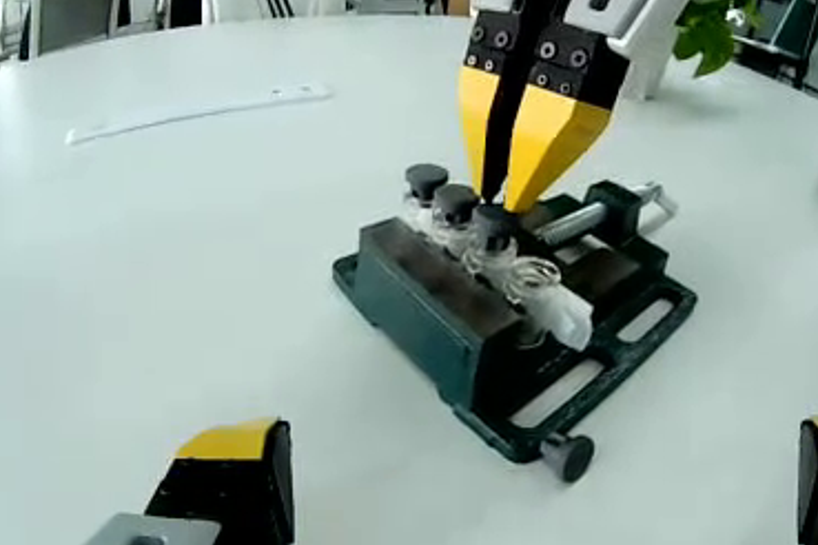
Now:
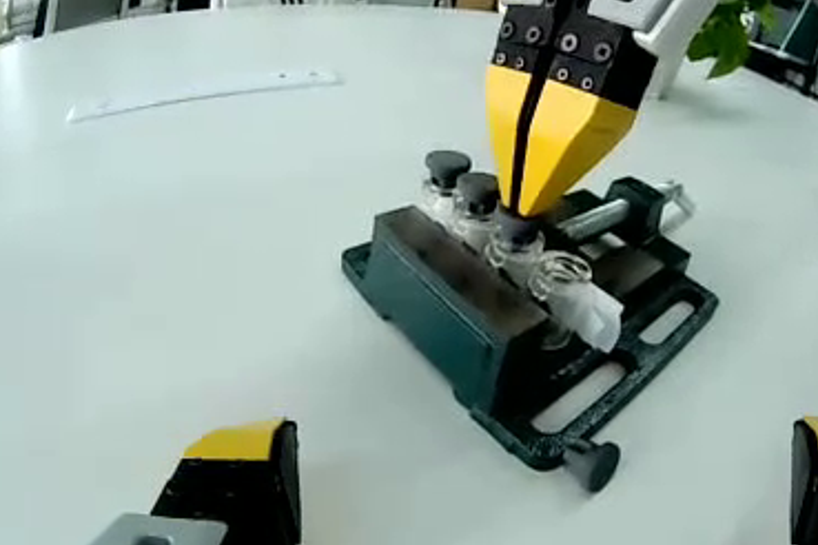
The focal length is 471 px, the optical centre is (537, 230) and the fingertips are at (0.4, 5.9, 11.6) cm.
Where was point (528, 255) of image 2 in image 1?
[502, 262]
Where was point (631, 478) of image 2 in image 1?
[608, 471]
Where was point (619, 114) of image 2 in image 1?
[596, 115]
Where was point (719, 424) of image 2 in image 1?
[697, 417]
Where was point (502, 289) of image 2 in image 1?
[479, 294]
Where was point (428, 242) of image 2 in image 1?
[410, 252]
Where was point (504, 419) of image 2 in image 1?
[484, 416]
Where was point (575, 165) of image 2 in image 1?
[554, 165]
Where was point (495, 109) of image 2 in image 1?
[467, 110]
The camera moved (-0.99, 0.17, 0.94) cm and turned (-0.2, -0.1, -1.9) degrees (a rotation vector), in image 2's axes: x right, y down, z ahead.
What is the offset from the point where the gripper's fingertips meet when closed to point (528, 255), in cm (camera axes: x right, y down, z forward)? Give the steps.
In image 1: (502, 262)
Lens distortion: small
Corrected for the turn = (502, 262) rotated by (0.2, 0.1, 1.9) degrees = (502, 259)
Disparity in x = 502 - 528 = -26 px
Pixels from centre = 502 - 537 = -35 px
Depth = (focal length × move right - pixels from centre × move ahead) / disparity = (471 × (-0.99) - (-35) × 0.94) / (-26) = (-466.29 - (-32.9)) / (-26) = -433.39 / (-26) = 16.7 cm
Right of the camera = (x - centre x) × depth / focal length = (528 - 537) × 16.7 / 471 = -0.3 cm
Down from the camera = (y - centre y) × depth / focal length = (255 - 230) × 16.7 / 471 = 0.9 cm
From the fingertips = (right, down, depth) - fingertips = (-0.3, 0.9, 16.7) - (0.4, 5.9, 11.6) = (-0.7, -5.0, 5.1) cm
Would closing now pinch that exact spot? no
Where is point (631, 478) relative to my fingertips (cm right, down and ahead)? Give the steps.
In image 1: (608, 471)
Lens distortion: too large to triangulate
Depth by eye ≈ 14.7 cm
Right of the camera ≈ 3.3 cm
Down from the camera ≈ 8.8 cm
From the fingertips = (right, down, depth) - fingertips = (3.3, 8.8, 14.7) - (0.4, 5.9, 11.6) = (2.9, 2.9, 3.1) cm
Would closing now pinch that exact spot? no
